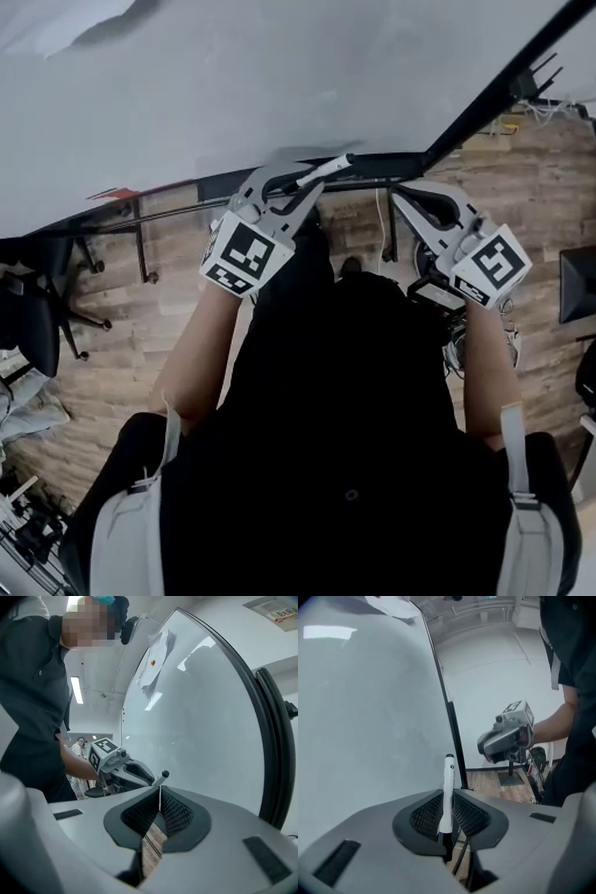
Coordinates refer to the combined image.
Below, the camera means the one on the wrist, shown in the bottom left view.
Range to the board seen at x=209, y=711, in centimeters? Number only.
12.9
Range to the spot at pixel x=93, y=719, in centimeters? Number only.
346.7
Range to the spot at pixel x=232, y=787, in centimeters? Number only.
9.4
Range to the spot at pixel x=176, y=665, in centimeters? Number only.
19.3
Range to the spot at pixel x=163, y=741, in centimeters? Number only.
27.1
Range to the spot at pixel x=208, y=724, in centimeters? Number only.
13.4
